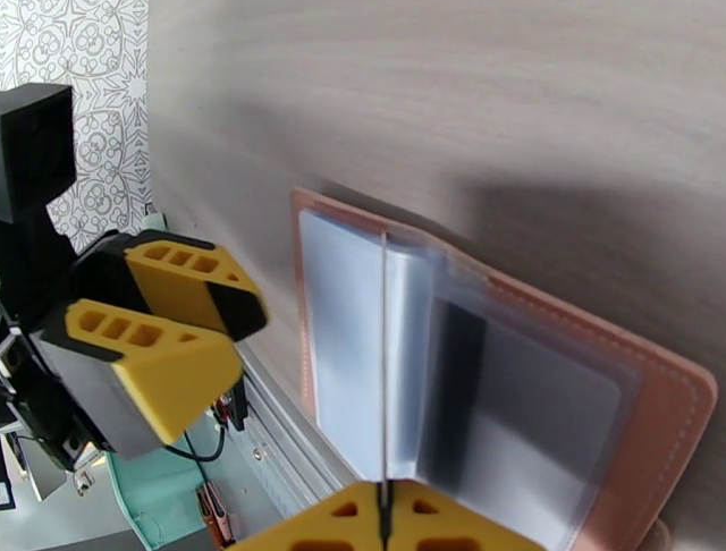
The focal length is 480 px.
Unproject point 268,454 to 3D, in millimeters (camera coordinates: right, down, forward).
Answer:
(-71, 132, 331)

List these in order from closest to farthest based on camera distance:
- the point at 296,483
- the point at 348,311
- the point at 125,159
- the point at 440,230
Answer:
the point at 440,230, the point at 348,311, the point at 296,483, the point at 125,159

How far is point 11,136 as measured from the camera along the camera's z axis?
0.390 ft

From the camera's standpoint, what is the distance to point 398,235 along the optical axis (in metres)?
0.14

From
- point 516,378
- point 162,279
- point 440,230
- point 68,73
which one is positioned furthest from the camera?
point 68,73

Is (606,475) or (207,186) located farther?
(207,186)

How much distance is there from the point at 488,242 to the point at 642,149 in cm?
4.7

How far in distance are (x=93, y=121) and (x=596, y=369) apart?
2.215ft

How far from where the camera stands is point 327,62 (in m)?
0.15

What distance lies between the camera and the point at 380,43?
128 mm

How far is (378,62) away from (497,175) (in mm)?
55

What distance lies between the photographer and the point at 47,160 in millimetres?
142

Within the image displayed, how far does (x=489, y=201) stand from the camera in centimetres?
10.9

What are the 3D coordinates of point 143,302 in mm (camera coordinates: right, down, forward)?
(-92, 11, 183)

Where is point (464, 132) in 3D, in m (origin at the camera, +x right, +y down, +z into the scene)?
(0.024, -0.035, 0.110)

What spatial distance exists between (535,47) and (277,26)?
135mm

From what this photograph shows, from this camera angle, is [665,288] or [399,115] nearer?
[665,288]

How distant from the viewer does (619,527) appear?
81mm

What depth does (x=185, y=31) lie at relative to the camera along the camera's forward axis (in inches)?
12.32

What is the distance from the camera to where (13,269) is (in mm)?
157

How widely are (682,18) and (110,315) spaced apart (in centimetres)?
17.3

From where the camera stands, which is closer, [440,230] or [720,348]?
[720,348]

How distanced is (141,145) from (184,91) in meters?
0.33
